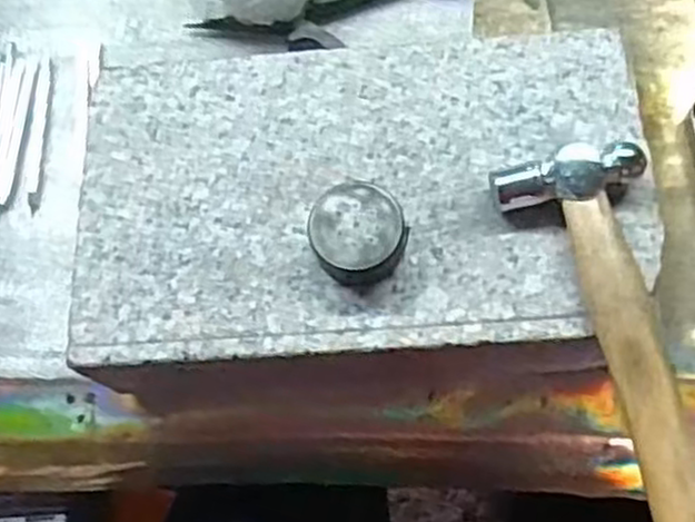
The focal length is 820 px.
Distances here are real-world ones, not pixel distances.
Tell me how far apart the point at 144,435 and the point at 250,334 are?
126 millimetres

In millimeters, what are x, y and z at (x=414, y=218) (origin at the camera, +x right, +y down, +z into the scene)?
(28, -18, 344)

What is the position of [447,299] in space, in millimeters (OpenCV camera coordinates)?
(41, 16, 332)

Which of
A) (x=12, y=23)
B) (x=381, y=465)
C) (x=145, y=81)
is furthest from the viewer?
(x=12, y=23)

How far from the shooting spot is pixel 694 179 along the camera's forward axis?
1.373 ft

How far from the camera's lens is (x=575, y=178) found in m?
0.33

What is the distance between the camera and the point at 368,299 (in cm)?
33.5

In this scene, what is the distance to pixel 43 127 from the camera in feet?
1.51

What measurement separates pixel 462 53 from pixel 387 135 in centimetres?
5.2

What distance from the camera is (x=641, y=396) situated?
0.988 ft

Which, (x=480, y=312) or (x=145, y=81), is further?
(x=145, y=81)

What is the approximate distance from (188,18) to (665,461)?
0.34 m

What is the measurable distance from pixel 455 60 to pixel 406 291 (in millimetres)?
110

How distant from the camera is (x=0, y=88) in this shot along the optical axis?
468 millimetres

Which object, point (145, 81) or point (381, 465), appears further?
point (381, 465)

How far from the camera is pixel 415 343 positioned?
0.33m

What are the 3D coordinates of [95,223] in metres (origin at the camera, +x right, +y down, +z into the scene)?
(-0.109, -0.017, 0.356)

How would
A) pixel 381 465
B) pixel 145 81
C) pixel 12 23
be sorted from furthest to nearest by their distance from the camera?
pixel 12 23 > pixel 381 465 > pixel 145 81

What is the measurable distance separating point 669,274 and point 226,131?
227 millimetres

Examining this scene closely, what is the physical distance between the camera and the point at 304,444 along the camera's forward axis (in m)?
0.43

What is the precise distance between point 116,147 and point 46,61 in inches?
5.71

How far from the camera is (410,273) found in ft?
1.10
